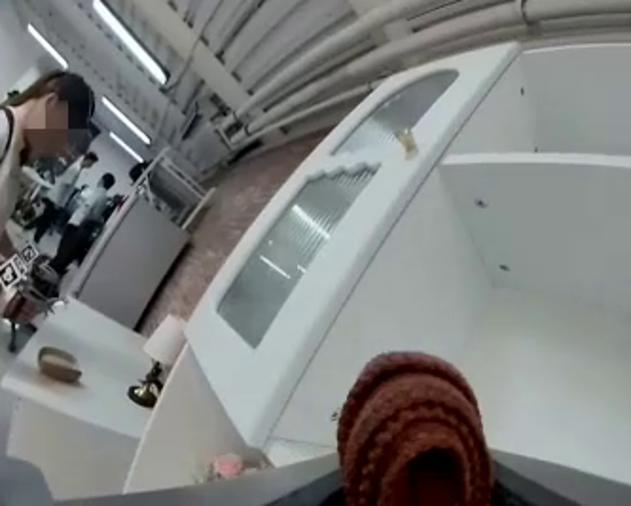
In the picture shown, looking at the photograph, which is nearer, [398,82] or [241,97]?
[398,82]

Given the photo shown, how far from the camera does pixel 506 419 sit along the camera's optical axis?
261 mm

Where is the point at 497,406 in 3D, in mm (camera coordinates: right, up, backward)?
(222, -197, -279)

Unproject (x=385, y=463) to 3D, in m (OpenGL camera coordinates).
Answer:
(0.013, -0.047, -0.053)

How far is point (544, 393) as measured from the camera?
0.805 feet

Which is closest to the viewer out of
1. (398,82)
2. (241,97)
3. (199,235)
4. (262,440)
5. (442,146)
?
(262,440)

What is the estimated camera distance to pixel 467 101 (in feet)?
1.03

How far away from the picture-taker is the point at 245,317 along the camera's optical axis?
1.136ft

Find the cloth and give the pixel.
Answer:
(414, 480)

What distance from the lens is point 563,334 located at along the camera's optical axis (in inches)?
10.56

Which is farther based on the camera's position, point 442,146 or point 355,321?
point 442,146

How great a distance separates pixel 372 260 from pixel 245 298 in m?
0.19

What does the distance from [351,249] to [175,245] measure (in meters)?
2.45

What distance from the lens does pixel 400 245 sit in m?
0.28

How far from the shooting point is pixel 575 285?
10.27 inches

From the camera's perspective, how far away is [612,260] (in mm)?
194

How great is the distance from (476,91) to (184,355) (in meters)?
0.57

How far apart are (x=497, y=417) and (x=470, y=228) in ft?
0.84
